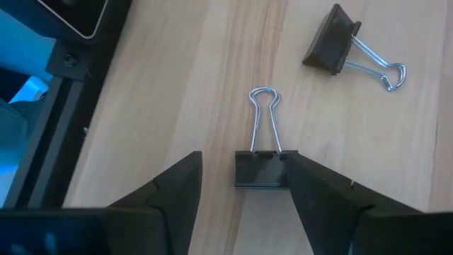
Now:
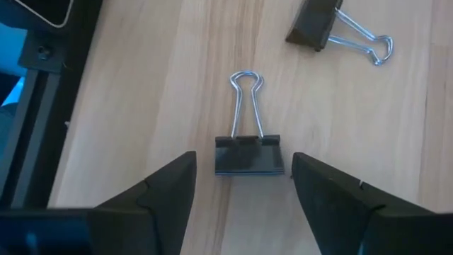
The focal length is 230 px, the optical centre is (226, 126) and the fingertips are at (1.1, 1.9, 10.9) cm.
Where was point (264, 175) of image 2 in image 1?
[279, 190]
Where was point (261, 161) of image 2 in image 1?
[278, 176]
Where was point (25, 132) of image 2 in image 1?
[46, 136]
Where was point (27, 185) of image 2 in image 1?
[45, 188]
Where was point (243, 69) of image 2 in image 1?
[261, 86]
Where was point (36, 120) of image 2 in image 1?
[57, 125]
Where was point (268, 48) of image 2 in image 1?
[285, 69]
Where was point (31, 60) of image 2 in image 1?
[58, 67]
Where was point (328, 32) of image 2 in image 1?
[344, 57]
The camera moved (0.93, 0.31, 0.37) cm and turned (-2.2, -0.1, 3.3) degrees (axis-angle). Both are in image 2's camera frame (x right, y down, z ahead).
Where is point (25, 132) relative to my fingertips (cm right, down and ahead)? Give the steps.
Match in image 1: (46, 136)
Lens distortion: small
Without the rotation = (46, 136) rotated by (2.2, 0.1, -3.3) degrees = (48, 137)
Shift in x = 48 - 25 = 23 px
Pixels from centre = 48 - 226 = -178 px
Depth = (focal length * move right - pixels from centre * move ahead) / shift = (230 * 0.93 - (-178) * 0.37) / 23 = (213.9 - (-65.86)) / 23 = 279.76 / 23 = 12.2 cm
Right of the camera = (x - centre x) * depth / focal length = (25 - 226) * 12.2 / 230 = -10.7 cm
Down from the camera = (y - centre y) * depth / focal length = (132 - 126) * 12.2 / 230 = 0.3 cm
From the fingertips = (right, down, depth) - fingertips = (-10.7, 0.3, 12.2) - (1.1, 1.9, 10.9) = (-11.8, -1.6, 1.3) cm
Between the fingers? no
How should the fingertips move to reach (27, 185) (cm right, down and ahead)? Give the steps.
Match in image 1: (45, 188)
Lens distortion: small
Without the rotation = (45, 188) rotated by (2.2, 0.1, -3.3) degrees = (51, 189)
Shift in x = 51 - 27 = 24 px
Pixels from centre = 51 - 226 = -175 px
Depth = (focal length * move right - pixels from centre * move ahead) / shift = (230 * 0.93 - (-175) * 0.37) / 24 = (213.9 - (-64.75)) / 24 = 278.65 / 24 = 11.6 cm
Right of the camera: about -10.2 cm
Down from the camera: about 3.0 cm
From the fingertips = (right, down, depth) - fingertips = (-10.2, 3.0, 11.6) - (1.1, 1.9, 10.9) = (-11.3, 1.1, 0.7) cm
Between the fingers? no
